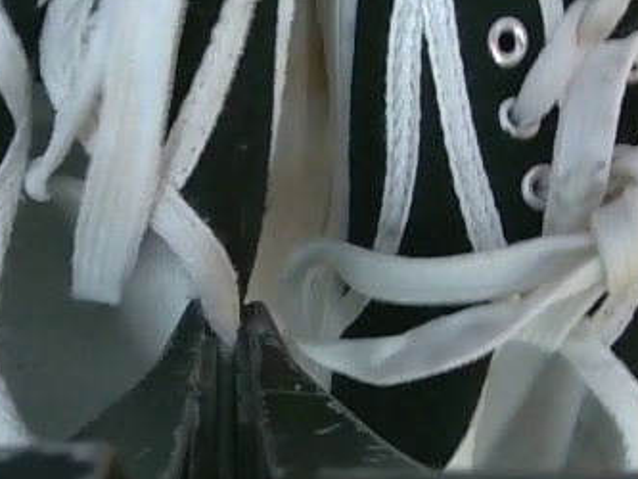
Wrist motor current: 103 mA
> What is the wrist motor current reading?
103 mA
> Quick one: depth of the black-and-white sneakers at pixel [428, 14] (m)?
0.138 m
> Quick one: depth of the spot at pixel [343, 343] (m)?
0.157 m
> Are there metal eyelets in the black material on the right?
Yes
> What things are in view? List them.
Black-and-white sneakers, white laces, gripper fingers
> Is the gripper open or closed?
Closed, or nearly so
